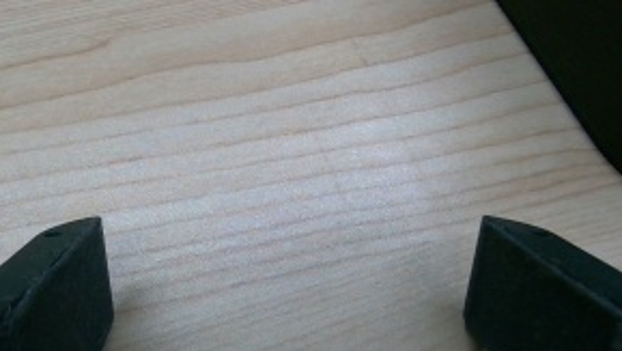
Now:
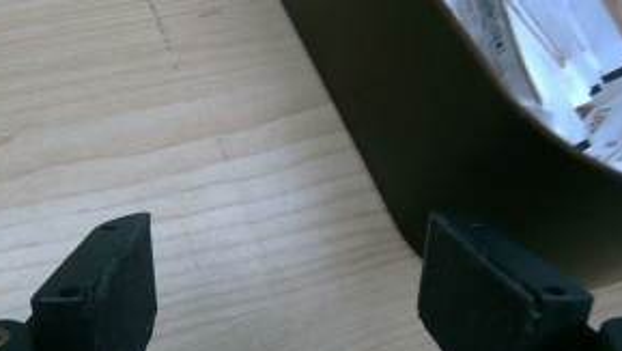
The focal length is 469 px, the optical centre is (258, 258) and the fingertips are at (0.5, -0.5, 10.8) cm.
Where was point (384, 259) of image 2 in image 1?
[582, 187]
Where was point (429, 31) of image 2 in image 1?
out of view
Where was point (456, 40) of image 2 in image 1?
out of view
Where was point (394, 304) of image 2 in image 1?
[603, 243]
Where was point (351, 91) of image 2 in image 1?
out of view
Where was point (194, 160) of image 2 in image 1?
[327, 66]
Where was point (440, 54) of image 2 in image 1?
out of view
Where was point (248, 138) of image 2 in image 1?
[391, 42]
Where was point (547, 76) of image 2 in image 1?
out of view
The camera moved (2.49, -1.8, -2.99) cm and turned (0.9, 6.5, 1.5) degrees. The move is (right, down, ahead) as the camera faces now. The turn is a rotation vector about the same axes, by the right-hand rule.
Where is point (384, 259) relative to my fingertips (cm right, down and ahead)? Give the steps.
In image 1: (582, 187)
Lens distortion: small
Corrected for the turn = (582, 187) rotated by (-0.9, -6.5, -1.5) degrees = (507, 192)
Disparity in x = 507 - 384 = 123 px
Pixels from centre = 507 - 258 = 249 px
Depth = (focal length · move right - pixels from centre · move ahead) / disparity = (469 · 2.49 - 249 · (-2.99)) / 123 = (1167.81 - (-744.51)) / 123 = 1912.32 / 123 = 15.5 cm
Right of the camera = (x - centre x) · depth / focal length = (384 - 258) · 15.5 / 469 = 4.2 cm
Down from the camera = (y - centre y) · depth / focal length = (259 - 258) · 15.5 / 469 = 0.0 cm
Offset = (right, down, depth) - fingertips = (4.2, 0.0, 15.5) - (0.5, -0.5, 10.8) = (3.7, 0.5, 4.7) cm
Between the fingers? no
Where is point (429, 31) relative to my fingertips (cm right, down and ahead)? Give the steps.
In image 1: out of view, so can't triangulate
Estimated depth ≈ 11.9 cm
Right of the camera = (x - centre x) · depth / focal length = (429 - 258) · 11.9 / 469 = 4.3 cm
Down from the camera = (y - centre y) · depth / focal length = (31 - 258) · 11.9 / 469 = -5.8 cm
Offset = (right, down, depth) - fingertips = (4.3, -5.8, 11.9) - (0.5, -0.5, 10.8) = (3.8, -5.3, 1.1) cm
Between the fingers? no
